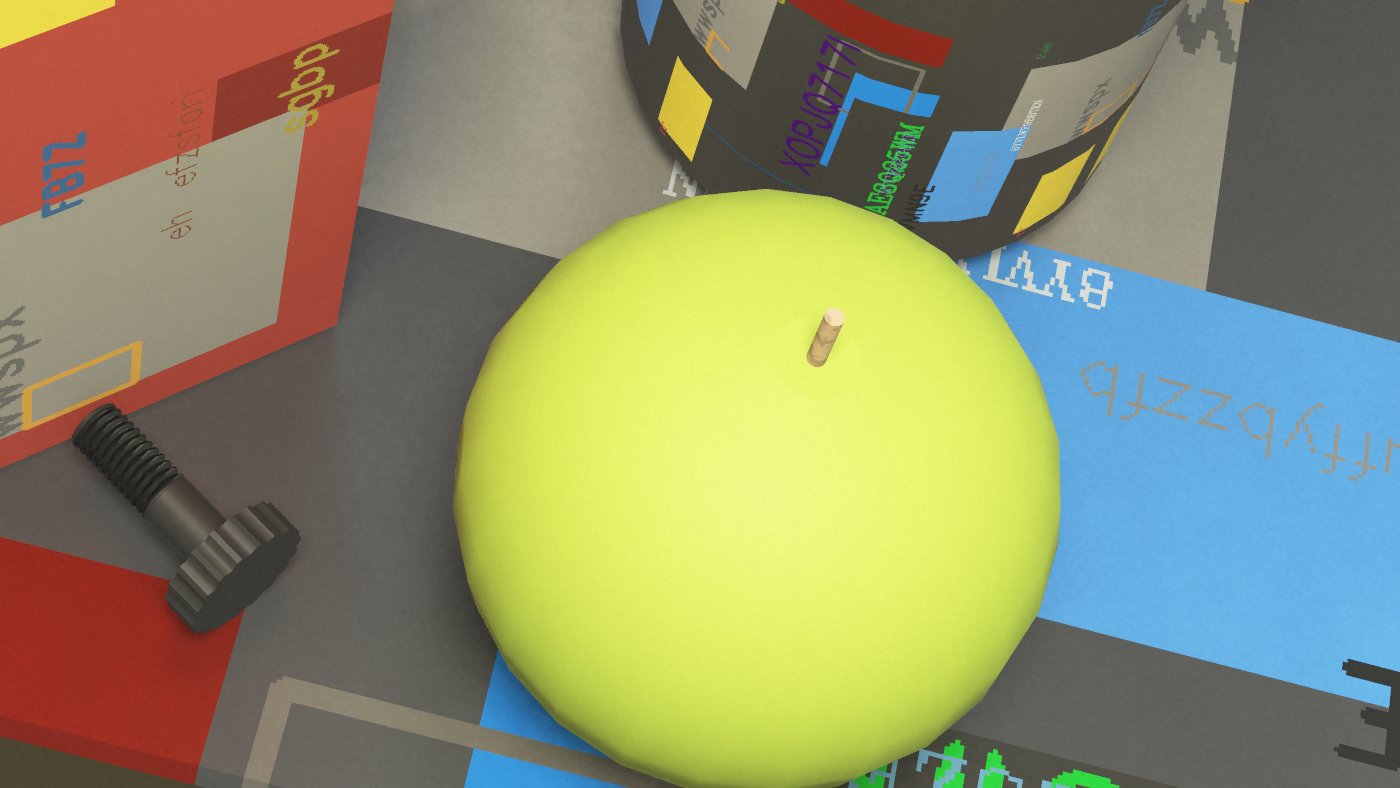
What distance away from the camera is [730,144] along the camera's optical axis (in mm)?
477

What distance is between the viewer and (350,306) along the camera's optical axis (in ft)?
1.56

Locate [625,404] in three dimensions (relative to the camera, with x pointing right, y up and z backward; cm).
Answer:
(-0.9, -0.1, -40.0)

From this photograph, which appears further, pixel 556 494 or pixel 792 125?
pixel 792 125

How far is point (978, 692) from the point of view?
0.42 meters

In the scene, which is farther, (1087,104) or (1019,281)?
(1019,281)

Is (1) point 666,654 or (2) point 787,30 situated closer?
(1) point 666,654

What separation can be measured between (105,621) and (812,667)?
0.10 metres

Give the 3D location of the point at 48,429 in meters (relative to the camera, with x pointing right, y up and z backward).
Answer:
(-0.088, -0.005, -0.451)

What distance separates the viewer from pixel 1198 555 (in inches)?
18.98

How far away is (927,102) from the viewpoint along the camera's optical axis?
0.45 meters

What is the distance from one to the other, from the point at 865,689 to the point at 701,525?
0.098ft

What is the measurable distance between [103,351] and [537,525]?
0.238ft

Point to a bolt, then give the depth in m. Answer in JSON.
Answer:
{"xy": [190, 524], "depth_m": 0.441}

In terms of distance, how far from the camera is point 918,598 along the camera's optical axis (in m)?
0.40

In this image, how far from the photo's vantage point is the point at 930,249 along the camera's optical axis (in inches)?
16.74

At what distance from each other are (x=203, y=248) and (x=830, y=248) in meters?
0.08

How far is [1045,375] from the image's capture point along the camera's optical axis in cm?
49.2
